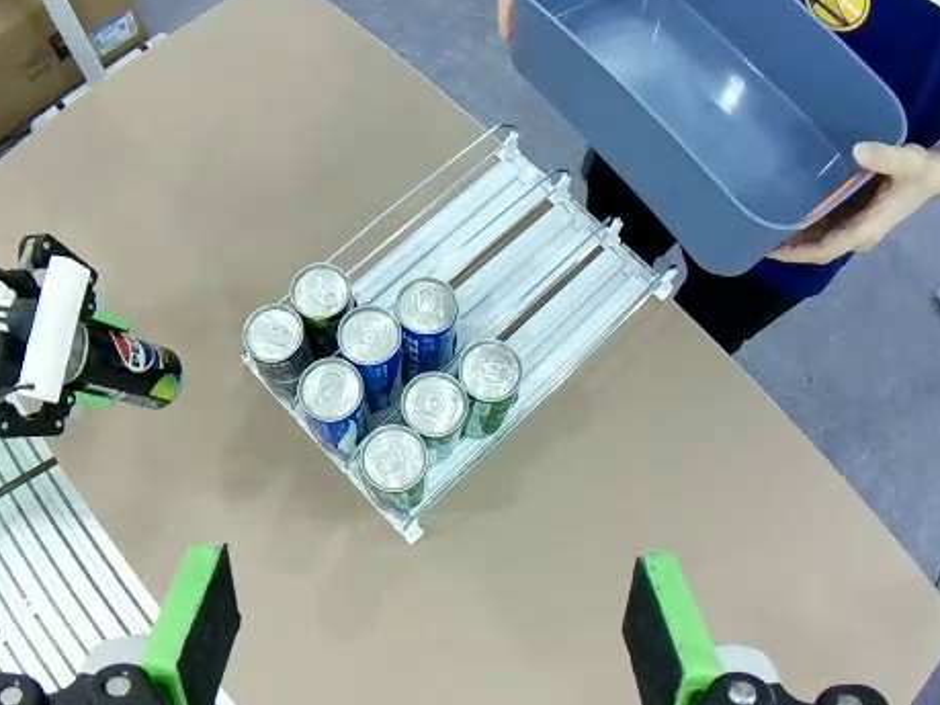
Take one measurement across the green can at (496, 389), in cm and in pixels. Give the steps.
Real span ≈ 4.0 cm
Edge pixels: (465, 389), (517, 389)
Span in pixels = 517 − 465 = 52 px
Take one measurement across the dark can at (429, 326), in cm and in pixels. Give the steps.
Real span ≈ 4.1 cm
Edge pixels: (404, 330), (455, 323)
Span in pixels = √((455 − 404)² + (330 − 323)²) = 51 px
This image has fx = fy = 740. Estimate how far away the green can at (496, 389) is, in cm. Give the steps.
Distance = focal length × real span ÷ span in pixels = 740 × 4.0 ÷ 52 = 56.9 cm
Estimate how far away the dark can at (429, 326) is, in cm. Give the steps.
Distance = focal length × real span ÷ span in pixels = 740 × 4.1 ÷ 51 = 59.5 cm
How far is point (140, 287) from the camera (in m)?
0.758
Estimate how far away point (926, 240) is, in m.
1.813
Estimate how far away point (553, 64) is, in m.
0.522
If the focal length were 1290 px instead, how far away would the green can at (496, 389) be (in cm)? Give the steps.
Distance = focal length × real span ÷ span in pixels = 1290 × 4.0 ÷ 52 = 99.2 cm
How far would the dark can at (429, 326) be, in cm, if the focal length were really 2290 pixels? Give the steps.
Distance = focal length × real span ÷ span in pixels = 2290 × 4.1 ÷ 51 = 184.1 cm
